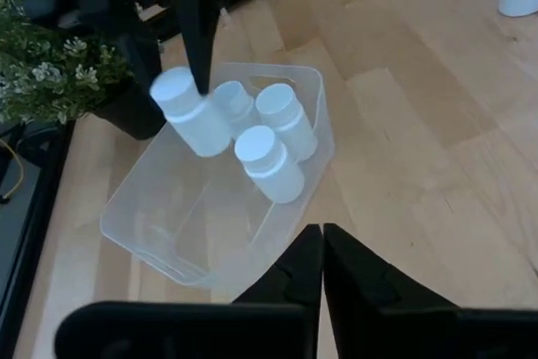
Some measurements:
1. Quick one: the white cap near (x=174, y=94) narrower than 7 centimetres?
yes
2. quick one: in the image, would the translucent basket near (x=190, y=215) go down or up to get to the white cap near (x=174, y=94)?
up
3. To place the white cap near (x=174, y=94) at the horizontal centre of the image, should we move it left or right?
right
4. Is the bottle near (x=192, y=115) less than 6 centimetres wide?
yes
5. Using the white cap near (x=174, y=94) as the baseline, is the translucent basket near (x=190, y=215) closer to the camera or farther from it?
farther
6. Assuming the translucent basket near (x=190, y=215) stays put, should the bottle be carried down or up in the picture to reach it?
down
